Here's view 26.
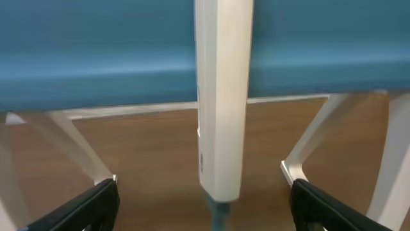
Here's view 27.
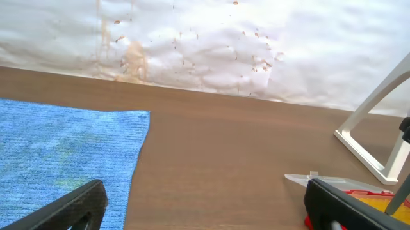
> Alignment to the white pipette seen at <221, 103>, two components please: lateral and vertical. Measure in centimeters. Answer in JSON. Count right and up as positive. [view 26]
{"right_cm": 0.8, "up_cm": 3.3}
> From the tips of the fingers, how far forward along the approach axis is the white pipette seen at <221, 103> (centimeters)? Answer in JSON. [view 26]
{"result_cm": 1.6}
